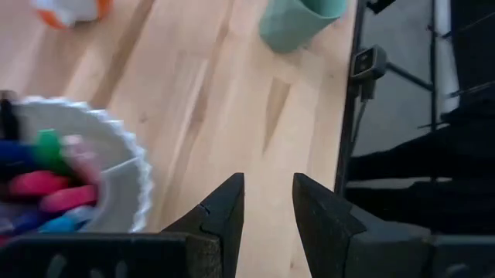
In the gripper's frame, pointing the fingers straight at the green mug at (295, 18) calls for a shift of 4.5 cm to the right and 9.2 cm up.
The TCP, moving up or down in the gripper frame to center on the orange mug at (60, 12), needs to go 8.8 cm up.
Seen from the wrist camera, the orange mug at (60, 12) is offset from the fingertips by 18.1 cm to the left.
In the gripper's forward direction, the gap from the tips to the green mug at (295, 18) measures 24.2 cm.
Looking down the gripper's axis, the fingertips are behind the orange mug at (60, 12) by 15.2 cm.
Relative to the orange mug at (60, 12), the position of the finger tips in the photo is lower.
